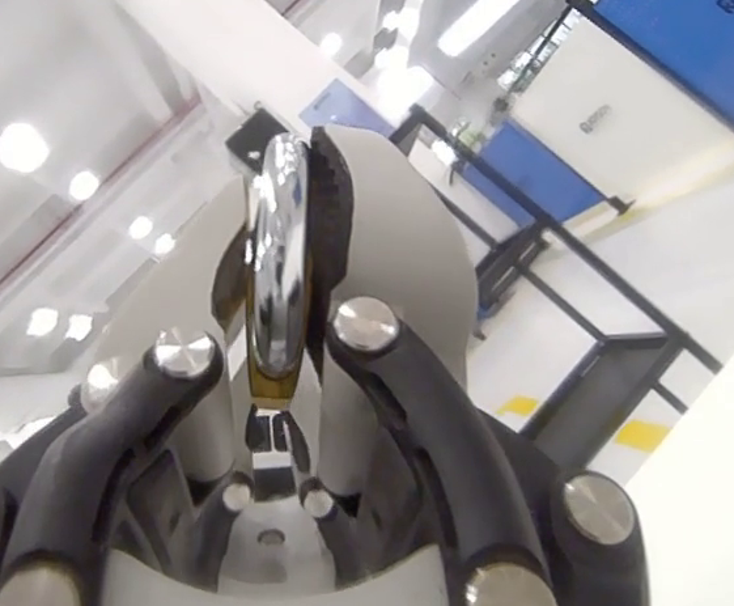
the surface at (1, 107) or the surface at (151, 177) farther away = The surface at (151, 177).
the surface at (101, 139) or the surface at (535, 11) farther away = The surface at (535, 11).
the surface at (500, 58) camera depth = 5.54m.
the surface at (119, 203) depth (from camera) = 4.89m.
